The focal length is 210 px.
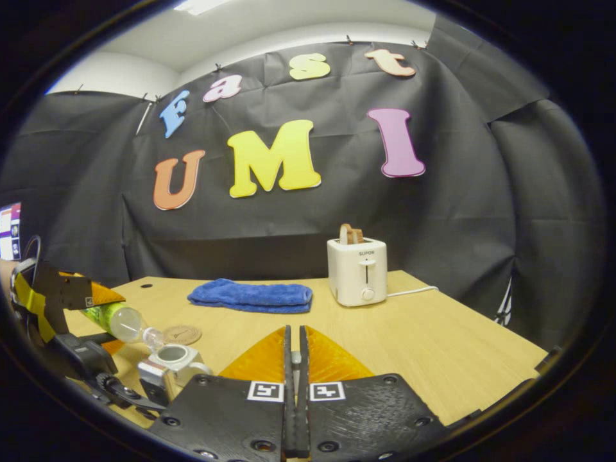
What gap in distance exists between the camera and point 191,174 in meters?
0.785

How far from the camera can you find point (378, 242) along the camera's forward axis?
0.460 m

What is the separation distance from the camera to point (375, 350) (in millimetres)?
258

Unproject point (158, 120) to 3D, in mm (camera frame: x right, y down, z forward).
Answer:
(-933, -814, 855)

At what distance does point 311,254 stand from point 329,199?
0.719 feet

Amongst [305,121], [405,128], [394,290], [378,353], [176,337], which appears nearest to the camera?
[378,353]

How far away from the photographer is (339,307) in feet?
1.493

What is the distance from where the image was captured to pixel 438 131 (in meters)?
0.557

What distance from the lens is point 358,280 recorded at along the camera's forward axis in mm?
436

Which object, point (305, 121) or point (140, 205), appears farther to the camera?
point (140, 205)

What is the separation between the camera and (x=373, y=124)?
623 millimetres

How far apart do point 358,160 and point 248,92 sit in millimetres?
686

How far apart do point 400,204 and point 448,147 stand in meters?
0.328

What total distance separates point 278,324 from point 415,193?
1.946 ft

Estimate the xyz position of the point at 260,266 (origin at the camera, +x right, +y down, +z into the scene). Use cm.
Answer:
(-17.1, 14.7, 72.2)

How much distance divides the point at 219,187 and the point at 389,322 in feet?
2.540

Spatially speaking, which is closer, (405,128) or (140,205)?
(405,128)

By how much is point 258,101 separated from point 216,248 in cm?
76.2

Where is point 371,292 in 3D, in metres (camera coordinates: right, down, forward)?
(0.146, 0.157, 0.430)

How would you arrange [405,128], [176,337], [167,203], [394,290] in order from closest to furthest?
[176,337] → [394,290] → [405,128] → [167,203]

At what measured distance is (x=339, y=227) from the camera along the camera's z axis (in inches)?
26.34

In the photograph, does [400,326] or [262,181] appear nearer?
[400,326]

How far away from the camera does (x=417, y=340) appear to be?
10.24 inches
